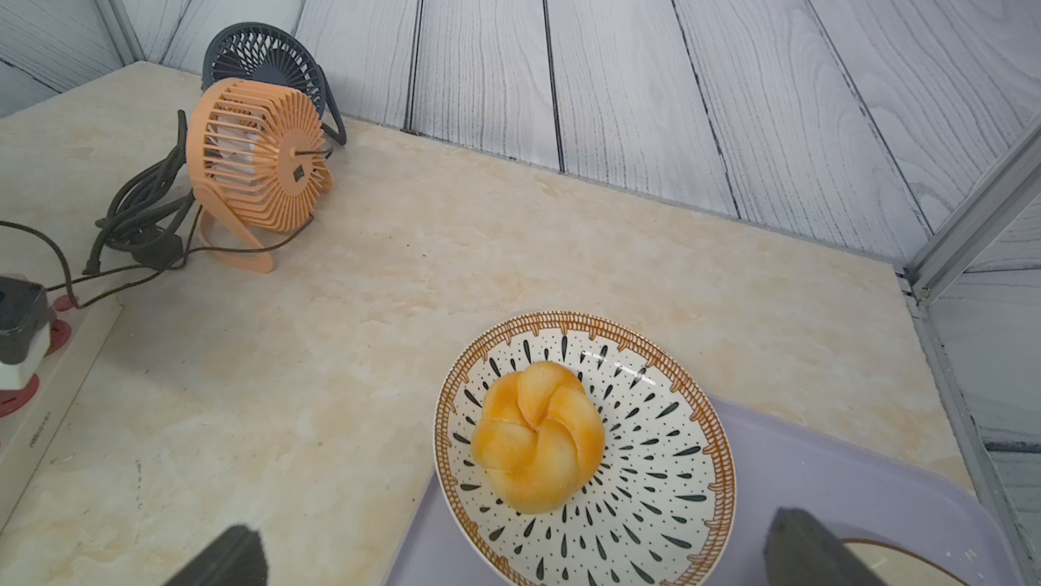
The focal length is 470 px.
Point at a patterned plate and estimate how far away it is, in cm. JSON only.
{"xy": [676, 398], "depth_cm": 34.1}
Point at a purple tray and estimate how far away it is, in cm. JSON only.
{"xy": [836, 470], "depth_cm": 34.3}
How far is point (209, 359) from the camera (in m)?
0.376
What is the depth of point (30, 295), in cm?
24.6
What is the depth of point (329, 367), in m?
0.377
